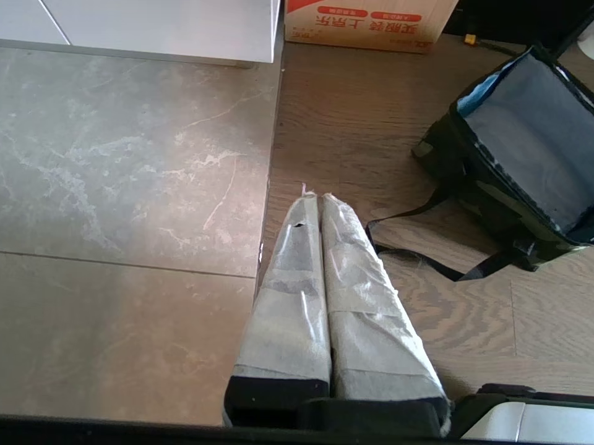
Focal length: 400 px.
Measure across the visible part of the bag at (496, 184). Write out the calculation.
Real span: about 27.5 cm
Endpoints: (434, 123), (566, 253)
Apparent span = sqrt((566 - 434)^2 + (253 - 123)^2) = 185 px
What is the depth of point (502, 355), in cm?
66.5
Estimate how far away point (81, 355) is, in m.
0.645
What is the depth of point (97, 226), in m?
0.716
